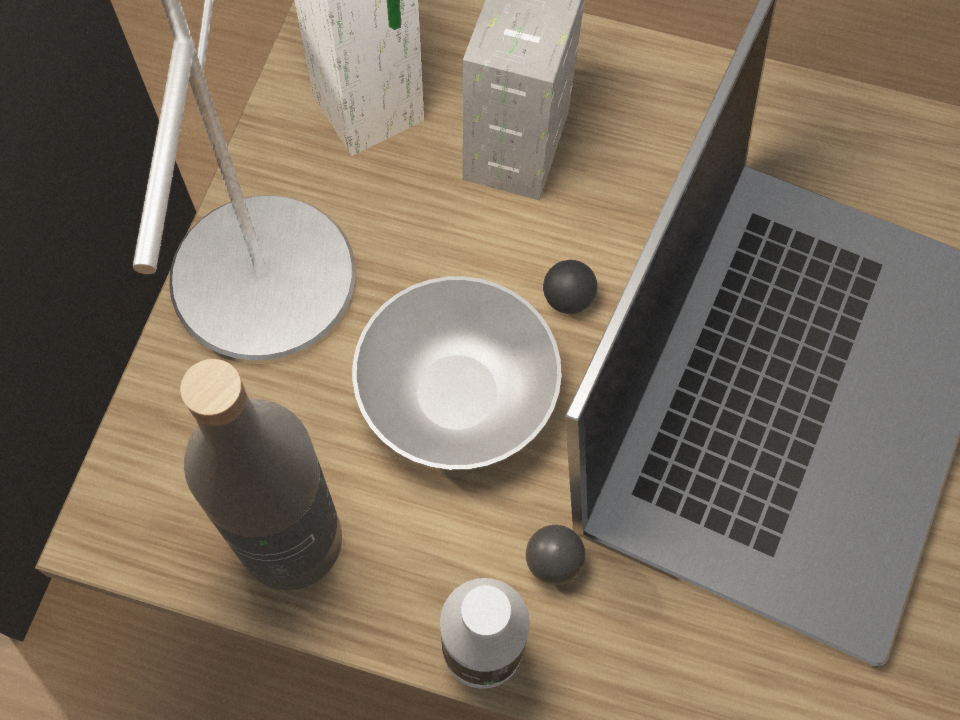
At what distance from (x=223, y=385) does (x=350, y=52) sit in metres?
0.376

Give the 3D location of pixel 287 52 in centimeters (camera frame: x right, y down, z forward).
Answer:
(-16.9, -27.0, 104.3)

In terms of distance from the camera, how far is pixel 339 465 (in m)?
0.896

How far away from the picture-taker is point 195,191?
1.792 m

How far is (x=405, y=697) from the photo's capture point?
1507 millimetres

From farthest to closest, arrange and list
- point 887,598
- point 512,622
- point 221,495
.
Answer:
point 887,598 → point 512,622 → point 221,495

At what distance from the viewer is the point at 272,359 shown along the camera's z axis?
3.012ft

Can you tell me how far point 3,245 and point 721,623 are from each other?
2.653 feet

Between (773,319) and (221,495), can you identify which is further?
(773,319)

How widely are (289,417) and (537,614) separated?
0.264 meters

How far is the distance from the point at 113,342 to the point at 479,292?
2.602ft

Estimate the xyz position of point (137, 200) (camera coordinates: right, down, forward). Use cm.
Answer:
(-43.1, -20.1, 149.7)

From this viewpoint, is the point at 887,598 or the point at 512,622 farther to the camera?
the point at 887,598

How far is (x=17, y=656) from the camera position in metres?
1.520

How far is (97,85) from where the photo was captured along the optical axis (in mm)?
1312

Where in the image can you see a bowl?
[456,373]

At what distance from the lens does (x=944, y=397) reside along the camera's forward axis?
2.989 feet

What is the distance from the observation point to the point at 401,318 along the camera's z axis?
2.992 ft

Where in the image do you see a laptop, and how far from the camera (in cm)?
(773,393), 90.9 cm
